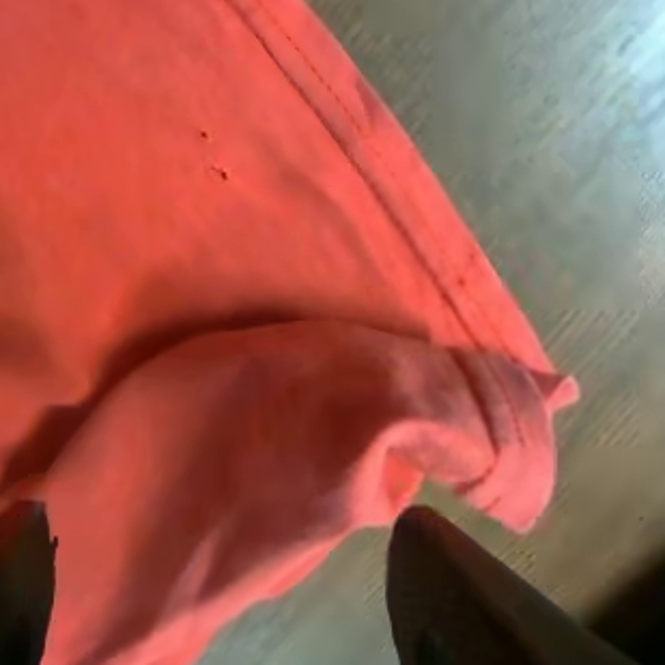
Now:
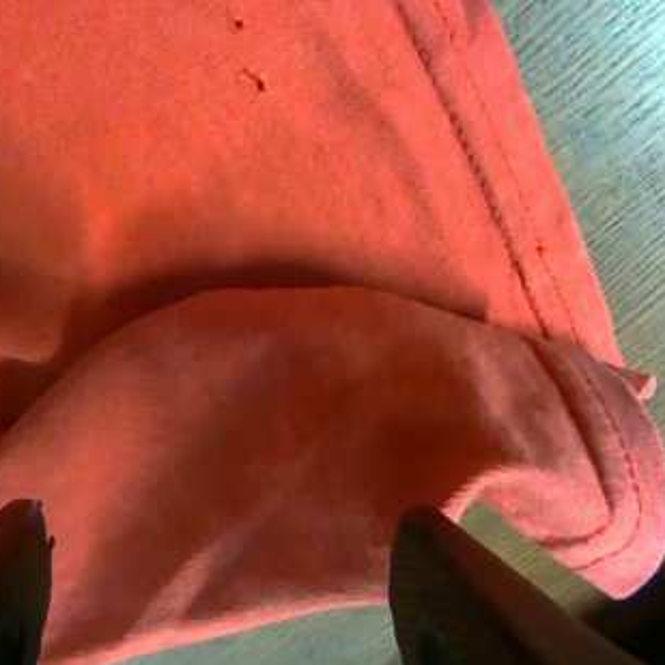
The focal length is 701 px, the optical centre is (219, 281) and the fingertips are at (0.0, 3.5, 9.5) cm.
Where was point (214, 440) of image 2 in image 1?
[206, 447]
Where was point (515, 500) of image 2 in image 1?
[426, 455]
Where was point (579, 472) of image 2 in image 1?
[471, 427]
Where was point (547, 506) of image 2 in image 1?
[447, 455]
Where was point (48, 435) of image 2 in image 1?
[83, 463]
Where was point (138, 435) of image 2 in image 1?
[152, 453]
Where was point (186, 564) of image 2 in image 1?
[195, 553]
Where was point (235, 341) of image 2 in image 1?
[217, 368]
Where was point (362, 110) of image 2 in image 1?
[303, 188]
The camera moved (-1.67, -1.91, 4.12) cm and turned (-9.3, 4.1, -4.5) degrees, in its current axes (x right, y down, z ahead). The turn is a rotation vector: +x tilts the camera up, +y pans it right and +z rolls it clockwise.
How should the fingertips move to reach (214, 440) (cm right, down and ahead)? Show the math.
Match in image 1: (206, 447)
Lens distortion: small
Without the rotation = (206, 447) rotated by (9.3, -4.1, 4.5) degrees = (148, 327)
Shift in y = 327 − 440 = -113 px
Pixels from centre = 327 − 281 = 46 px
Depth = (focal length × move down − pixels from centre × move ahead) ÷ shift = (701 × (-1.91) − 46 × 4.12) ÷ (-113) = (-1338.91 − 189.52) ÷ (-113) = -1528.43 ÷ (-113) = 13.5 cm
Right of the camera = (x − centre x) × depth ÷ focal length = (214 − 219) × 13.5 ÷ 701 = -0.1 cm
Down from the camera = (y − centre y) × depth ÷ focal length = (440 − 281) × 13.5 ÷ 701 = 3.1 cm
From the fingertips = (right, down, depth) − fingertips = (-0.1, 3.1, 13.5) − (0.0, 3.5, 9.5) = (-0.1, -0.4, 4.0) cm
Between the fingers? no
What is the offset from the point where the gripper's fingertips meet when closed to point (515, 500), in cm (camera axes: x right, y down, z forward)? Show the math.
Match in image 1: (426, 455)
Lens distortion: small
Without the rotation = (426, 455) rotated by (9.3, -4.1, 4.5) degrees = (358, 349)
Shift in x = 358 − 515 = -157 px
Pixels from centre = 358 − 219 = 139 px
Depth = (focal length × move right − pixels from centre × move ahead) ÷ shift = (701 × (-1.67) − 139 × 4.12) ÷ (-157) = (-1170.67 − 572.68) ÷ (-157) = -1743.35 ÷ (-157) = 11.1 cm
Right of the camera = (x − centre x) × depth ÷ focal length = (515 − 219) × 11.1 ÷ 701 = 4.7 cm
Down from the camera = (y − centre y) × depth ÷ focal length = (500 − 281) × 11.1 ÷ 701 = 3.5 cm
From the fingertips = (right, down, depth) − fingertips = (4.7, 3.5, 11.1) − (0.0, 3.5, 9.5) = (4.7, 0.0, 1.6) cm
Between the fingers? no
